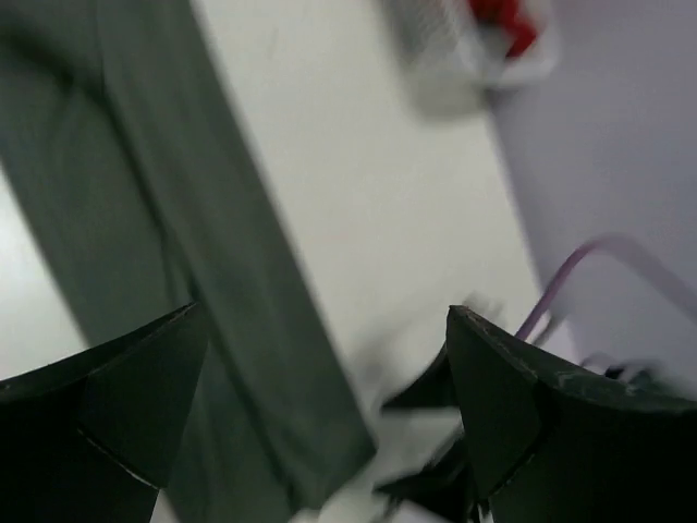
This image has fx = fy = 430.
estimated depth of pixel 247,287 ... 38cm.
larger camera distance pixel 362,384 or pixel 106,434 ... Pixel 362,384.
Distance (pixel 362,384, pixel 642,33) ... 60cm.
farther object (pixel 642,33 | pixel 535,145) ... Pixel 535,145.
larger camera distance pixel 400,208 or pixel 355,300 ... Pixel 400,208.
